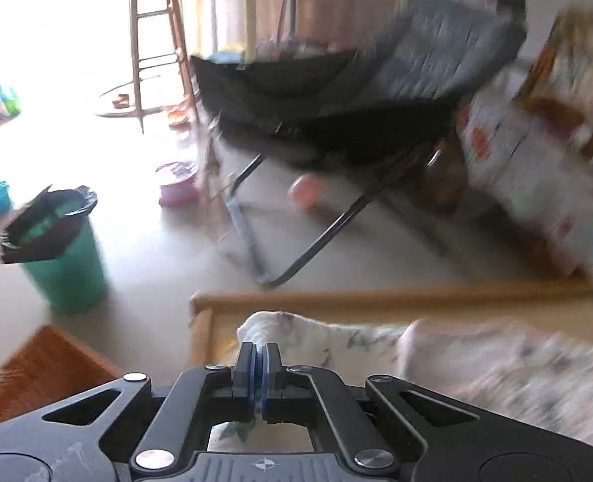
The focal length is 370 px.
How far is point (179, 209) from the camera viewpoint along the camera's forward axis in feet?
3.965

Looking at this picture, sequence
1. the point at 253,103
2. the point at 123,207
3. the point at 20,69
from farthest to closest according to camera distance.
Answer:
the point at 20,69 > the point at 123,207 > the point at 253,103

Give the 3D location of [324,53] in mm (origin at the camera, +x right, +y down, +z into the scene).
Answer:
(97, -593, 1067)

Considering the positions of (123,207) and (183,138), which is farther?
(183,138)

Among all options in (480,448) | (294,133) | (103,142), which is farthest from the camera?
(103,142)

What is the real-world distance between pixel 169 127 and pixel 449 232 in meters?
1.371

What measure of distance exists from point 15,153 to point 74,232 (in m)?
1.490

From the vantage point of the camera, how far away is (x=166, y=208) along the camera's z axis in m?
1.212

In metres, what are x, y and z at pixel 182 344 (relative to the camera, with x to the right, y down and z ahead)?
(-0.263, 0.241, 0.811)

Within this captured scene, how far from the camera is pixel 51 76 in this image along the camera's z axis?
2.166 m

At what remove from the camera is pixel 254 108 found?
0.987 metres

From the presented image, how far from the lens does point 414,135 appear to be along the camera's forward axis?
759mm

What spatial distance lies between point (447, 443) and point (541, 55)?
5.350ft

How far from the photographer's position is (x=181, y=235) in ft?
3.629

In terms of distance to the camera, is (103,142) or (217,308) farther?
(103,142)

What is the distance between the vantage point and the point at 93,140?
65.44 inches

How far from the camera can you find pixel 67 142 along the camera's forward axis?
1666 millimetres

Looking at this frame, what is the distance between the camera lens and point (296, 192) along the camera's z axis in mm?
1199

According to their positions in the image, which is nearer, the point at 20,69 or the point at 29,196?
the point at 29,196

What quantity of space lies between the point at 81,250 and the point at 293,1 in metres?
2.197

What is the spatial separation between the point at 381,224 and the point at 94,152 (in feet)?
4.422

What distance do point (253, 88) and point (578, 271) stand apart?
1104 millimetres

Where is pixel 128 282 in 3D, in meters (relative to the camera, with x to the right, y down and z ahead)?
(-0.465, 0.112, 0.951)
